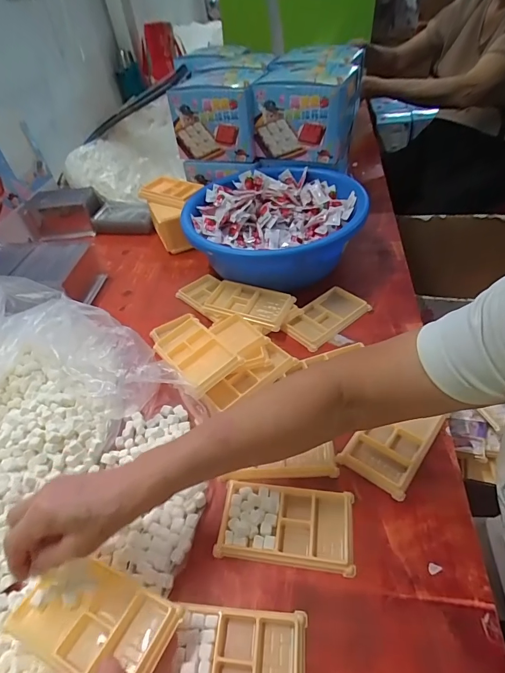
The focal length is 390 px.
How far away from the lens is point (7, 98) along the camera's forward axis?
100.1 centimetres

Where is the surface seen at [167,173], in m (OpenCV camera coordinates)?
(-0.220, -0.424, 1.007)

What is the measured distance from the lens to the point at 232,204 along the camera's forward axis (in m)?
0.718

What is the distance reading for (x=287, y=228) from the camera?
0.713 m

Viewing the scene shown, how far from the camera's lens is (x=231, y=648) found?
33.8 centimetres

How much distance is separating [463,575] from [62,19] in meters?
1.464

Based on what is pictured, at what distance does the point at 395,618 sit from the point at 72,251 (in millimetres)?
758

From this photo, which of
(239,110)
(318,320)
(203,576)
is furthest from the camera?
(239,110)

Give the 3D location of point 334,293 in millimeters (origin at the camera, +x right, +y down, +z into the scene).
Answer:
(142, -74, 666)

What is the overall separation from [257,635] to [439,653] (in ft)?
0.504

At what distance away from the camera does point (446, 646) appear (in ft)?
1.072

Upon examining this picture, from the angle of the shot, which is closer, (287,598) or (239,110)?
(287,598)

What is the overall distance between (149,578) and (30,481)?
18.6 centimetres

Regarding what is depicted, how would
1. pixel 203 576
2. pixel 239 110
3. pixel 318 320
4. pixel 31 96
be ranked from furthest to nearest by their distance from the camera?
pixel 31 96, pixel 239 110, pixel 318 320, pixel 203 576

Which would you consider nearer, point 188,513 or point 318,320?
point 188,513

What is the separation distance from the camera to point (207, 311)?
63.6cm

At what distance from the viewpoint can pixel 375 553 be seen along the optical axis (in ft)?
1.256

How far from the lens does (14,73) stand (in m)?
0.981

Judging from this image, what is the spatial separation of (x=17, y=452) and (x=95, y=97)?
1.199m

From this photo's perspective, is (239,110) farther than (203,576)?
Yes

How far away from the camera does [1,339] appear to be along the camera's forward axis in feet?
1.756

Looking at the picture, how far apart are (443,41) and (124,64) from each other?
1066mm

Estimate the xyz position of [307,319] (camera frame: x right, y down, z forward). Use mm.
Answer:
(89, -28, 623)
